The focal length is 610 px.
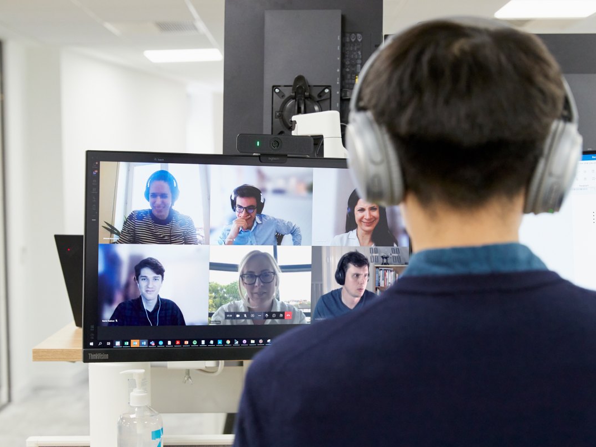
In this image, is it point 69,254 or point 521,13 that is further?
point 521,13

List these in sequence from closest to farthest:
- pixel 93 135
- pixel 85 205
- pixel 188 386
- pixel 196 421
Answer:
1. pixel 85 205
2. pixel 188 386
3. pixel 196 421
4. pixel 93 135

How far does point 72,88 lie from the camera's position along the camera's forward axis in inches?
180

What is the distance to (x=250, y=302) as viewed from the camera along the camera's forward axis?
3.47 feet

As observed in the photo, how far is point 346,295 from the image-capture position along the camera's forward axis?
109 centimetres

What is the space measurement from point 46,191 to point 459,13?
122 inches

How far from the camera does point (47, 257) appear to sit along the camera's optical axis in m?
4.50

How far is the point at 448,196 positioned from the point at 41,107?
177 inches

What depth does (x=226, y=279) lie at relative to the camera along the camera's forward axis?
41.6 inches

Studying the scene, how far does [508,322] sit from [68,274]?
114cm

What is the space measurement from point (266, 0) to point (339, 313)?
1108mm

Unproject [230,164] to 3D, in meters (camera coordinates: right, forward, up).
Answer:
(-0.12, 1.06, 0.10)

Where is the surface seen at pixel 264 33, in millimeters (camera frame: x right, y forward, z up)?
(-98, 1803, 556)

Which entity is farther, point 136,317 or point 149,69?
point 149,69

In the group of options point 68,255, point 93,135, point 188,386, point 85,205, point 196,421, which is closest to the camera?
point 85,205

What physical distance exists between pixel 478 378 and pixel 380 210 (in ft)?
2.24

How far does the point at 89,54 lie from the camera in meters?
4.82

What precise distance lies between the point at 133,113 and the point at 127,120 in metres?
0.14

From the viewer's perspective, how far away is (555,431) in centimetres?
44

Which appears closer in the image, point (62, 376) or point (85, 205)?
point (85, 205)

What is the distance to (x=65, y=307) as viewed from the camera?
458cm

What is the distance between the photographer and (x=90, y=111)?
4.82 meters

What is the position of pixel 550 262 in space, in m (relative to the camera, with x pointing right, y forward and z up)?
(0.49, 1.19, -0.08)
